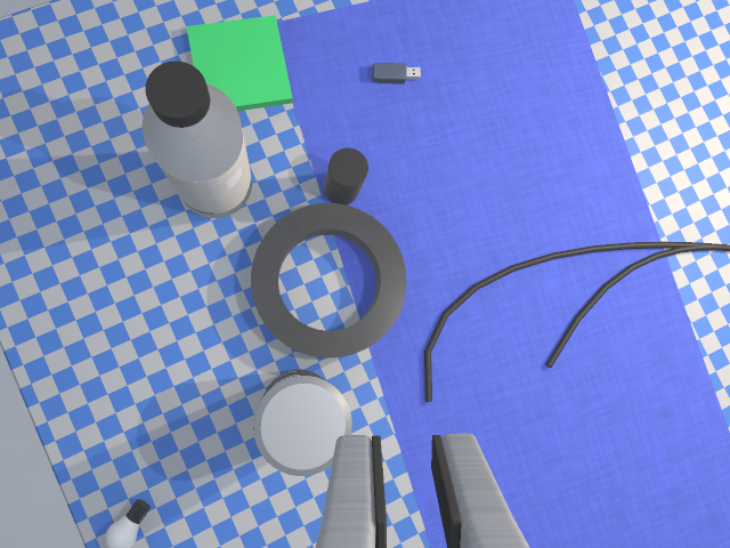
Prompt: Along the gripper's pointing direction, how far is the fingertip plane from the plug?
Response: 382 millimeters

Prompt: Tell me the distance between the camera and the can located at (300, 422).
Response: 320 millimeters

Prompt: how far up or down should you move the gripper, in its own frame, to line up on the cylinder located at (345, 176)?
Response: up by 29 millimeters

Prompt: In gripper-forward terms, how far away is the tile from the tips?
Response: 371 millimeters

